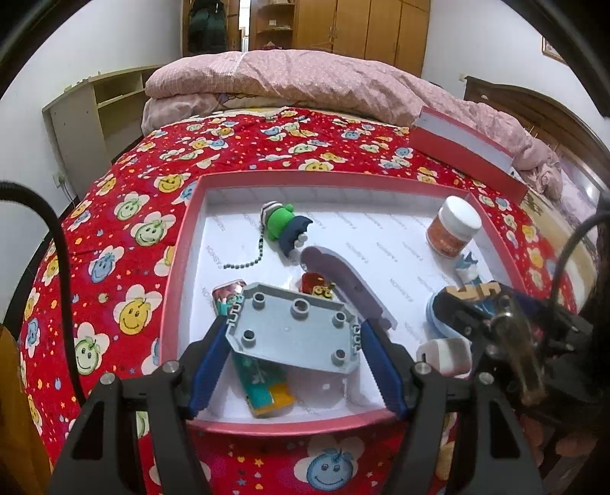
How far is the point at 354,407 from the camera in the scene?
0.373ft

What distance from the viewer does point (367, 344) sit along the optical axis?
105mm

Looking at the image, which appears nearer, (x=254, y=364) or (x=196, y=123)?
(x=254, y=364)

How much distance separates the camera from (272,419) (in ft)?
0.35

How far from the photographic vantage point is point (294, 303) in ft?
0.40

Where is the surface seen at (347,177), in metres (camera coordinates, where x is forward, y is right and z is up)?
(0.190, 0.045, 0.072)

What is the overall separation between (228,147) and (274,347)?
0.957ft

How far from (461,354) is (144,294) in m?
0.22

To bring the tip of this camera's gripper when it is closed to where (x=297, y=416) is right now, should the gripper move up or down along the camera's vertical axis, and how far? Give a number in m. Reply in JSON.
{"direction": "down", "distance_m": 0.052}

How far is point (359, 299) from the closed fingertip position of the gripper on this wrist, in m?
0.04

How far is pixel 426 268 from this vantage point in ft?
0.57

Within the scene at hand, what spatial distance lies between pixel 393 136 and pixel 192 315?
1.634 ft

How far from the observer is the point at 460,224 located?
6.10 inches

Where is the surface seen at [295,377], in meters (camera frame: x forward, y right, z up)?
(0.121, 0.000, -0.067)

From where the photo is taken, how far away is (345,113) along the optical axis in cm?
58.7

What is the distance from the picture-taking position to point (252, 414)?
107mm

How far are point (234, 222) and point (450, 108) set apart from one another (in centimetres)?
84.1

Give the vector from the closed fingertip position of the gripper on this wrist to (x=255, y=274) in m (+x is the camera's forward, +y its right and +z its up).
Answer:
(0.027, -0.027, 0.025)

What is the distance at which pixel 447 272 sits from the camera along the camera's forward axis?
0.573 feet

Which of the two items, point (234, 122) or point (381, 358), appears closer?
point (381, 358)

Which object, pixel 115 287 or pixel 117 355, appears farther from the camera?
pixel 115 287

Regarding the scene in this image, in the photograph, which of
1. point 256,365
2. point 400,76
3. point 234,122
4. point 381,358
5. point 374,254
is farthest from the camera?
point 400,76

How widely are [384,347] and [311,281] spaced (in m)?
0.07

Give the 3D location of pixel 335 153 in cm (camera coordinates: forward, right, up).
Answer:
(28.9, 5.4, 14.5)

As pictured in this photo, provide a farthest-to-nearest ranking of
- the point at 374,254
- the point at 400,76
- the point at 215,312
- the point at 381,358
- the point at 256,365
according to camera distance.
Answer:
1. the point at 400,76
2. the point at 374,254
3. the point at 215,312
4. the point at 256,365
5. the point at 381,358

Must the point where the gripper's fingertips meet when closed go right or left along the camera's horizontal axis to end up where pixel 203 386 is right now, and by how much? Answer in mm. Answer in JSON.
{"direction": "left", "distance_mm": 34}

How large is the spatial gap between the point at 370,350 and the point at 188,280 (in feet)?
0.38
